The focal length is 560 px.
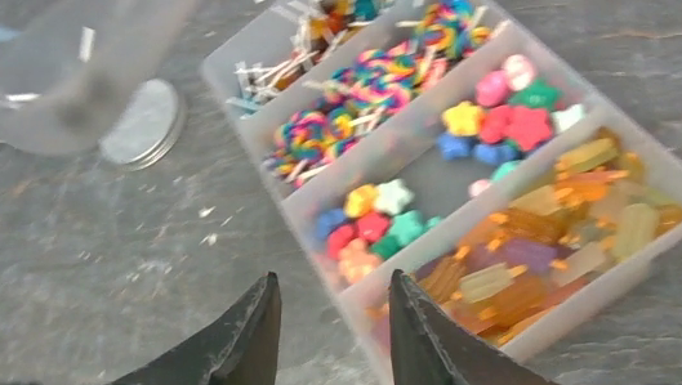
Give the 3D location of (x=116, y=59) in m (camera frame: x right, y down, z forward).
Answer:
(-0.086, -0.051, 0.217)

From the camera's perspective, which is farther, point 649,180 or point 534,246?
point 534,246

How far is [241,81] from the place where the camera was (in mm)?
434

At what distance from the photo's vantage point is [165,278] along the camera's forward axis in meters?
0.416

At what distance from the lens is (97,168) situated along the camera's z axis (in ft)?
1.637

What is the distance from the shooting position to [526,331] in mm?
260

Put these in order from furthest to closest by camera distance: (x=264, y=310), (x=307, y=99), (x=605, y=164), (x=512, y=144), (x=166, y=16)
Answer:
1. (x=307, y=99)
2. (x=512, y=144)
3. (x=605, y=164)
4. (x=166, y=16)
5. (x=264, y=310)

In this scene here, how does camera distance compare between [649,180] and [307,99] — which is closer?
[649,180]

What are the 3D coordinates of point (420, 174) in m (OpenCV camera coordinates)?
(0.051, -0.011, 0.359)

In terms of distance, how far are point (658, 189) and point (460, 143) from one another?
114 millimetres

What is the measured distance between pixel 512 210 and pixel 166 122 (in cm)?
30.0

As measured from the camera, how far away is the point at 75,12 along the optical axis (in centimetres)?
21.7

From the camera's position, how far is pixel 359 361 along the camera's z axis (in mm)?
331

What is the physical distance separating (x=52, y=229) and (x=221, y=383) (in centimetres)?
47.8

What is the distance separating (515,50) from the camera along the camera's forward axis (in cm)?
33.0

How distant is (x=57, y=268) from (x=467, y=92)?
1.195 ft

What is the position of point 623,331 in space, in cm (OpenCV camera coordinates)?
(14.6, 7.2, 28.3)

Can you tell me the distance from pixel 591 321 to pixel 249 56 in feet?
0.992

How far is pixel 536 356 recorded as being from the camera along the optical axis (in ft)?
0.958

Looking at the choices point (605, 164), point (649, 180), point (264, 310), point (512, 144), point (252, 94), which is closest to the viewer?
point (264, 310)

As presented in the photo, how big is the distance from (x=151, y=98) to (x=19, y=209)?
17.1 centimetres

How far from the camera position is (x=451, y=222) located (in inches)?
11.75

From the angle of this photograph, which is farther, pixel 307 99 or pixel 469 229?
pixel 307 99
